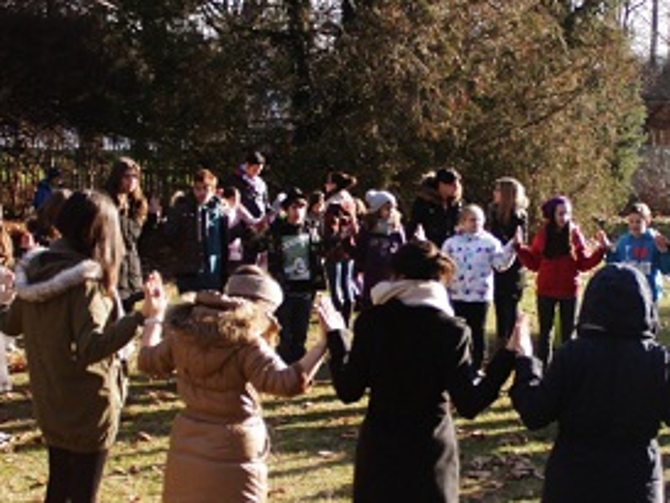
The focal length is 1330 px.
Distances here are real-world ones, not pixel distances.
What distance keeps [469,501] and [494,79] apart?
15.9 m

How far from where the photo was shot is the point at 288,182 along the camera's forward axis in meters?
22.5

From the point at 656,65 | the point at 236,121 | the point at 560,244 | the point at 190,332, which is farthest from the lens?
the point at 656,65

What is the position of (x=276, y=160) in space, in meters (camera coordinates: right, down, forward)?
(-0.94, -1.51, 22.59)

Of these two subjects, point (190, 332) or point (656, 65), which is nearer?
point (190, 332)

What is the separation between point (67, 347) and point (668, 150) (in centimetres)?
3462

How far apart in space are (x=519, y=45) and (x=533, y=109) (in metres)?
1.37

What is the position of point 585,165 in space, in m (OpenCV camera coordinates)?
(4.97, -1.73, 26.14)

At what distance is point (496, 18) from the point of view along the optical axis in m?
23.6

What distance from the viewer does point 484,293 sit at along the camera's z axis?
36.4 feet

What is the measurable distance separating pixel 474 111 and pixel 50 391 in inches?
715

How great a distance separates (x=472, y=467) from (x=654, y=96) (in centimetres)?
3404

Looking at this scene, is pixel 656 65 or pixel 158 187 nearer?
pixel 158 187

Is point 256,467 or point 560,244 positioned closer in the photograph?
point 256,467

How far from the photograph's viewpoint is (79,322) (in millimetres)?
6390

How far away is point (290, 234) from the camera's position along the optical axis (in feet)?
40.4

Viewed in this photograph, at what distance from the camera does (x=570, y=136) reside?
2543 cm

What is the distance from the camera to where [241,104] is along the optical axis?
22585mm

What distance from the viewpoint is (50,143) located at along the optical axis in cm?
2452

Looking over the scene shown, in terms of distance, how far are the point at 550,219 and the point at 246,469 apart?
20.6 feet

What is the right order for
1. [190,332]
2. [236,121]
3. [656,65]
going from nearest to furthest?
1. [190,332]
2. [236,121]
3. [656,65]

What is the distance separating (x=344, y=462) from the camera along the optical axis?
9.82m

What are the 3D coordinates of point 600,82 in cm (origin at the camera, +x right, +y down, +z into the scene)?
(544, -351, 2698)
